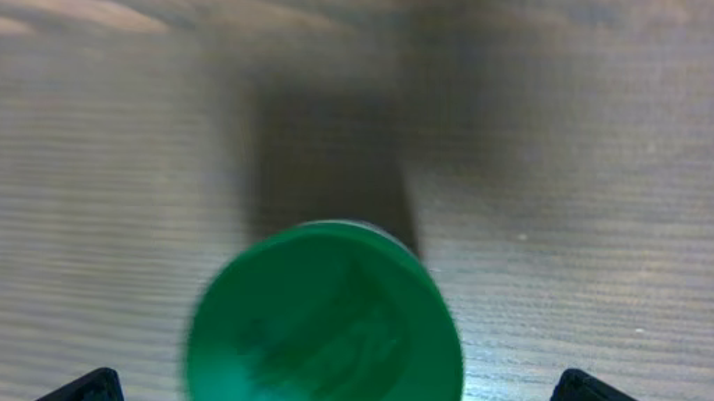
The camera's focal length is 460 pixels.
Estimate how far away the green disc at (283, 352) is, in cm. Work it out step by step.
Real span ≈ 6.1 cm
Edge pixels: (187, 352), (460, 352)
Apparent span = 460 - 187 = 273 px
Distance = focal length · real span / apparent span = 460 · 6.1 / 273 = 10.3 cm
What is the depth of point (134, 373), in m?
0.193
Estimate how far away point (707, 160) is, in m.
0.171
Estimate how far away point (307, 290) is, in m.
0.099
